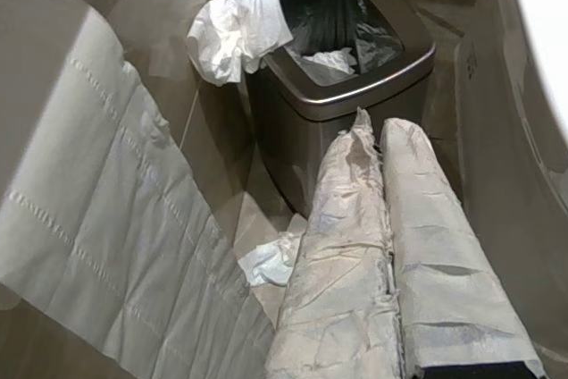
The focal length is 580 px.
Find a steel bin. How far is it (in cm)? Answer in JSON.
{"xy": [334, 92], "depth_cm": 60.4}
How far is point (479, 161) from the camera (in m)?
0.838
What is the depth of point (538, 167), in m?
0.463
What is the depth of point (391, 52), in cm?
67.9
